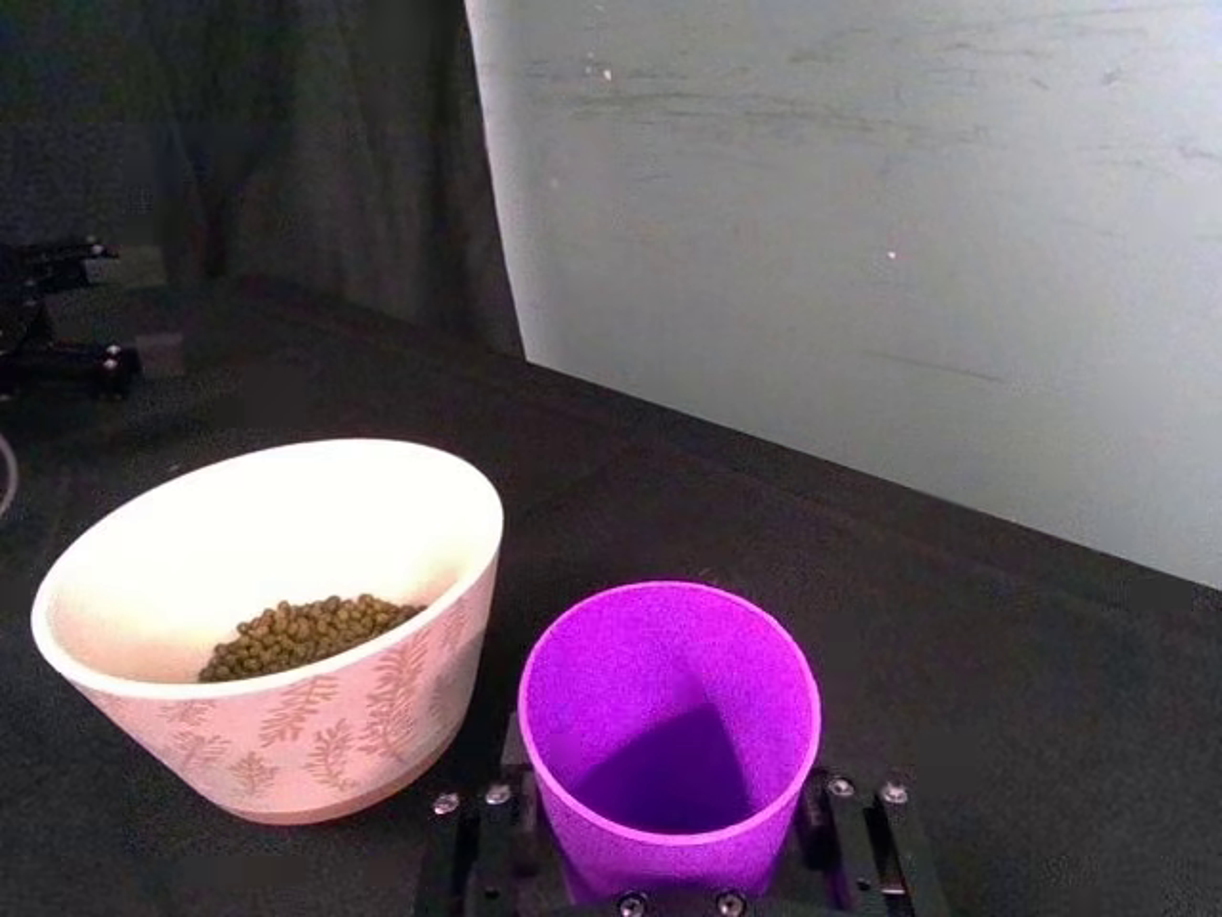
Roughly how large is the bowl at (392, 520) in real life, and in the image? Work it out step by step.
Physical size ≈ 12.8 cm
Edge pixels: (161, 761), (425, 447)
Size in pixels = √((425 - 161)² + (761 - 447)²) = 410 px
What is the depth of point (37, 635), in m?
0.195
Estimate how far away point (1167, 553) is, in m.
0.588
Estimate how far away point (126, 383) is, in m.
0.328
